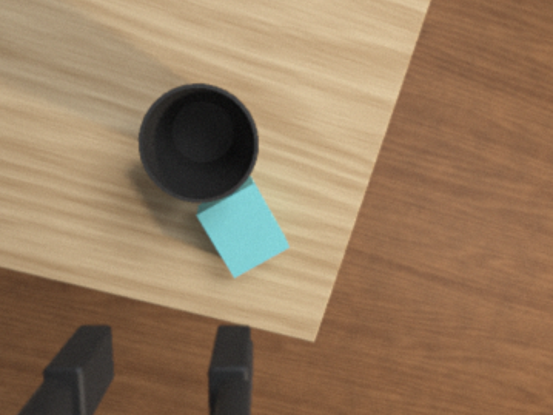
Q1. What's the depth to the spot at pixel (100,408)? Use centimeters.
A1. I'd estimate 141.2 cm.

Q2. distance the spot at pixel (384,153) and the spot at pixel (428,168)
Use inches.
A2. Best guess: 5.0 in.

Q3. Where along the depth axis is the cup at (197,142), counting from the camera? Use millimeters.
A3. I'd estimate 462 mm.

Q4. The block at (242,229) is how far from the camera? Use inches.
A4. Estimated at 17.8 in.

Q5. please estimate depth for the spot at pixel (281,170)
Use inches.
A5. Estimated at 18.9 in.

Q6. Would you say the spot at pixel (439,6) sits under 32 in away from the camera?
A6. no

